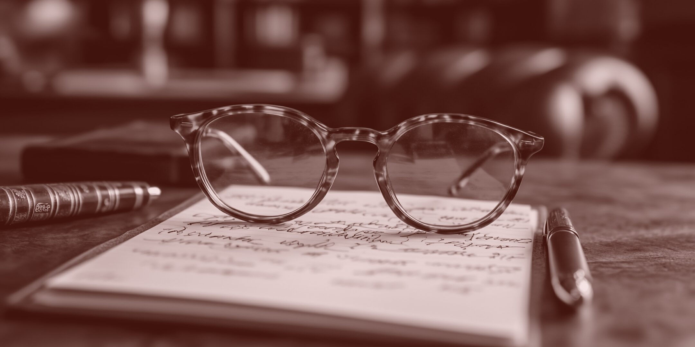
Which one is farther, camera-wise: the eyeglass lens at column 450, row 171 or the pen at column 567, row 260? The eyeglass lens
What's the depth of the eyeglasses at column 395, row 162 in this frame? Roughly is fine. 0.38m
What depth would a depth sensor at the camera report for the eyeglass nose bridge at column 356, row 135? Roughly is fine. 0.39m
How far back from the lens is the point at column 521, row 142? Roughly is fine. 0.37m
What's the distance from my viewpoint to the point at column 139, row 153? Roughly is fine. 0.45m
